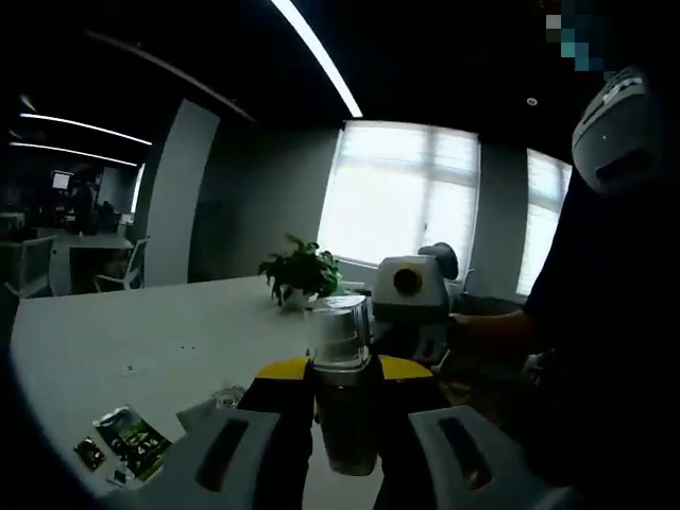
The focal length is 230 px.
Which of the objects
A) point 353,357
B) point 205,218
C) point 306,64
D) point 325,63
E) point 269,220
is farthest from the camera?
point 205,218

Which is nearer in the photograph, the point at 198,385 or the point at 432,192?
the point at 198,385

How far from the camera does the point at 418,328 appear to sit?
7.69 inches

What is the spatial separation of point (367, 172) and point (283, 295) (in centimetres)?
203.0

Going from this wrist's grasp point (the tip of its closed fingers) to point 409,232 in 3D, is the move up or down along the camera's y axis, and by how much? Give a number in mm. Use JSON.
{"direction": "up", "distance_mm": 303}

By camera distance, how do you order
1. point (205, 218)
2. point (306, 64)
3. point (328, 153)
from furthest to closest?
point (205, 218), point (328, 153), point (306, 64)

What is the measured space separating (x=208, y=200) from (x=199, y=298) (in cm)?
307.7

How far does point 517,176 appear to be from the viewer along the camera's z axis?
1.95 metres

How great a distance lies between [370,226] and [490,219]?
1.41m

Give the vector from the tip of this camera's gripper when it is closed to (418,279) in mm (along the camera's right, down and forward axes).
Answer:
(68, -28, 68)

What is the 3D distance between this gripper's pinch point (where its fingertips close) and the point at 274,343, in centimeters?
67.4

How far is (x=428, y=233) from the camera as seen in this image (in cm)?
236.4

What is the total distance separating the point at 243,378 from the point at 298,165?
9.132 feet

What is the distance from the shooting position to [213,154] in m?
3.30

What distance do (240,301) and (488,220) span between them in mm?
2442

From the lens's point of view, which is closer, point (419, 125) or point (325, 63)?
point (325, 63)

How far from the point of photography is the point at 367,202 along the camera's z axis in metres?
2.58

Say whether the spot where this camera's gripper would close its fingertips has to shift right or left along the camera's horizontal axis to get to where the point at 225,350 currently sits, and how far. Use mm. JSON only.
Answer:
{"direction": "left", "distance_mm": 360}

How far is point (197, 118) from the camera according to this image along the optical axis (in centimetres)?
207.9

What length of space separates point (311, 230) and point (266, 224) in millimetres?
697

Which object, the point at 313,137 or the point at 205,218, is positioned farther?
the point at 205,218

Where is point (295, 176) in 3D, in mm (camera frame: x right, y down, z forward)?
(-637, -1023, 2788)

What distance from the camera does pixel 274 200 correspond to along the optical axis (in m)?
2.87

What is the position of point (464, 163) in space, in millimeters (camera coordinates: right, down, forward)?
(1412, -1073, 2202)

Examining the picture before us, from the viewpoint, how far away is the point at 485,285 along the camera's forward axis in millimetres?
2106

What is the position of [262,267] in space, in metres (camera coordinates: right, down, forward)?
(-0.401, 0.062, 1.057)

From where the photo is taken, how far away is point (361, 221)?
8.542 feet
